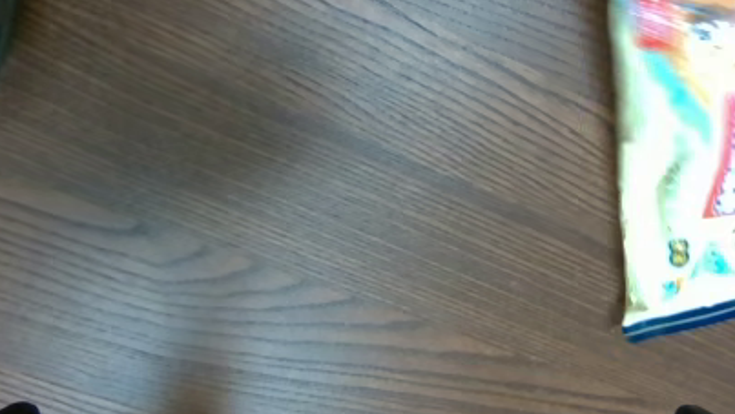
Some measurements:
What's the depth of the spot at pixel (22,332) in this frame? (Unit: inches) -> 13.2 inches.
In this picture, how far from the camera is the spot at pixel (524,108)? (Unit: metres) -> 0.345 metres.
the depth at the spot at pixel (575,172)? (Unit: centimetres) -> 36.2 centimetres.
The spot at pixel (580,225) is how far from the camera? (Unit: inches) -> 14.7 inches.
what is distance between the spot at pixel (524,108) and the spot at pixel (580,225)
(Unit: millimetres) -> 85 millimetres.
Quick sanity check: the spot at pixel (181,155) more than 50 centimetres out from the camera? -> No.
